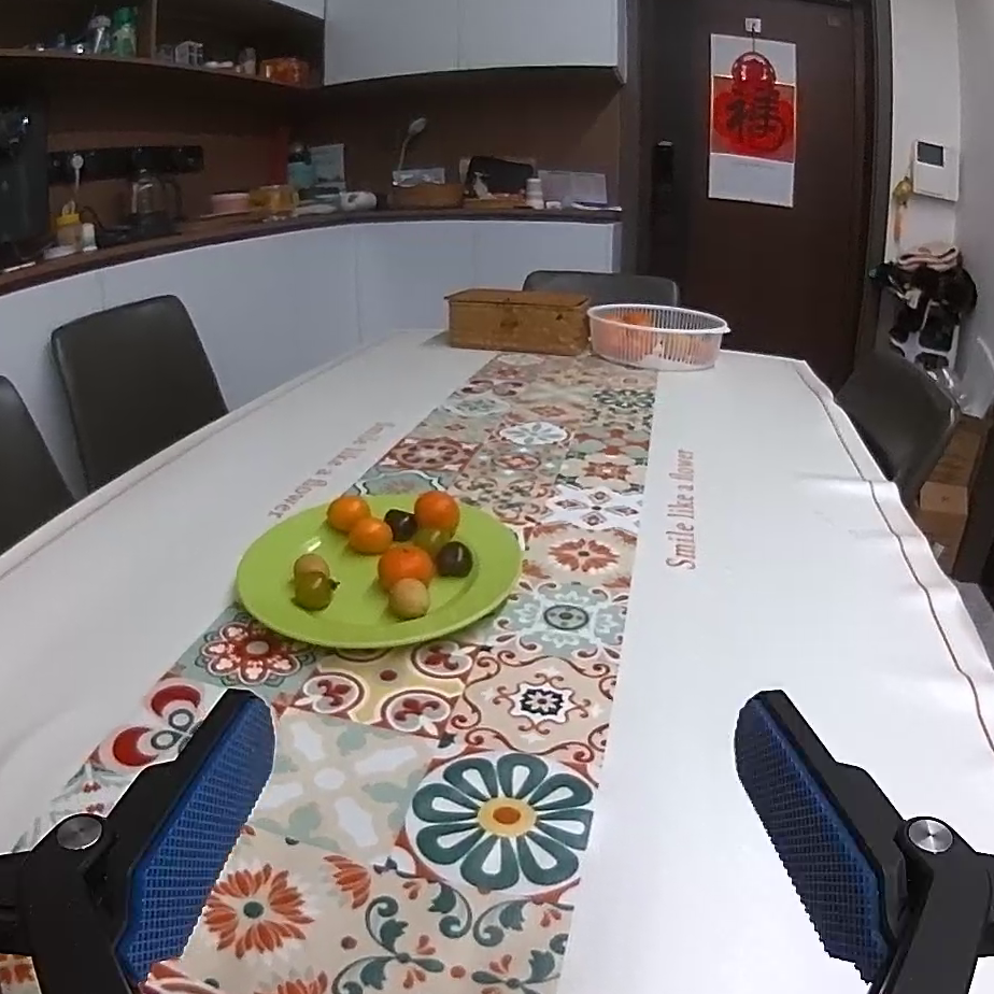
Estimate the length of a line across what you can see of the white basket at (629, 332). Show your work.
True span ≈ 23.4 cm
Edges: (590, 330), (720, 344)
Span in pixels = sqrt((720 - 590)^2 + (344 - 330)^2) = 131 px
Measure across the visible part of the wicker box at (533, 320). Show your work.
True span ≈ 26.1 cm
Edges: (449, 316), (587, 324)
Span in pixels = sqrt((587 - 449)^2 + (324 - 316)^2) = 138 px
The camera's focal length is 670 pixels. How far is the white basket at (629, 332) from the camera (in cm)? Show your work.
Distance from the camera = focal length * true span / span in pixels = 670 * 23.4 / 131 = 119.7 cm
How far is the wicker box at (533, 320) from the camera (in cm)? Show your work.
Distance from the camera = focal length * true span / span in pixels = 670 * 26.1 / 138 = 126.7 cm
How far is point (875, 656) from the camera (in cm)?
41.9
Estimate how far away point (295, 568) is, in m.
0.486
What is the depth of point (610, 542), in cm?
56.9
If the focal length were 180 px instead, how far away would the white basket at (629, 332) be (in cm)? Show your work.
Distance from the camera = focal length * true span / span in pixels = 180 * 23.4 / 131 = 32.2 cm
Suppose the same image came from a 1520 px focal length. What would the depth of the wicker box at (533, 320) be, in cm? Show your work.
Distance from the camera = focal length * true span / span in pixels = 1520 * 26.1 / 138 = 287.5 cm
